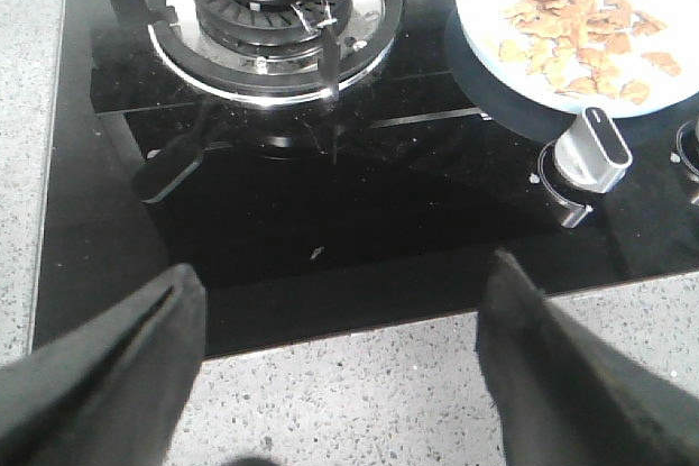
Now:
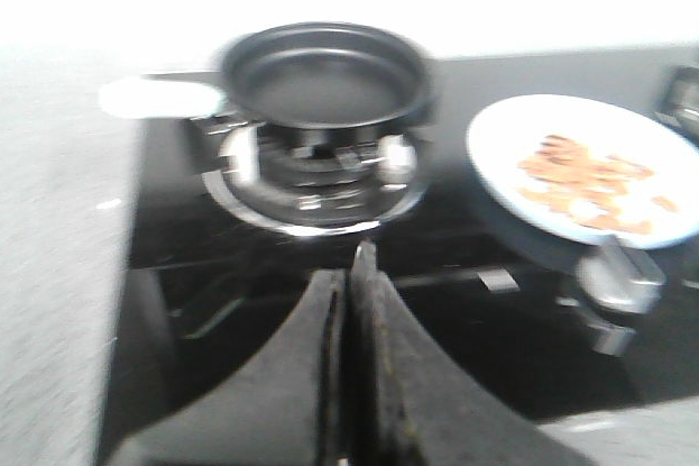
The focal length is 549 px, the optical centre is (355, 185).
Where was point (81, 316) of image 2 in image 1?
[15, 197]
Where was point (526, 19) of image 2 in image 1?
out of view
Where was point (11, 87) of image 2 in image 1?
out of view
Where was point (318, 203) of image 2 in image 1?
[270, 66]
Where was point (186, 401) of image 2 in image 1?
[131, 289]
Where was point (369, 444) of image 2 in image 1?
on the gripper
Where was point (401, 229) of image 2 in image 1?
[361, 96]
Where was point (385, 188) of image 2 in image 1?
[346, 46]
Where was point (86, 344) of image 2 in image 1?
[23, 228]
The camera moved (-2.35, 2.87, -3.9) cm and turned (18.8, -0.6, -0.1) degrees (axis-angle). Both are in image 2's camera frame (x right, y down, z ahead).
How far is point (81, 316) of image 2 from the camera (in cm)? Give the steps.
Same point in image 1: (15, 197)
Lens distortion: small
Corrected for the turn = (15, 197) rotated by (-18.8, 0.6, 0.1) degrees = (1, 384)
Shift in x = 1 - 81 = -80 px
Pixels from centre = 1 - 355 = -354 px
Depth = (focal length * move right - pixels from centre * move ahead) / shift = (549 * (-2.35) - (-354) * (-3.9)) / (-80) = (-1290.15 - 1380.6) / (-80) = -2670.75 / (-80) = 33.4 cm
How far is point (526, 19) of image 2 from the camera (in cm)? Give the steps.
Same point in image 1: out of view, so can't triangulate
Depth ~ 72.7 cm
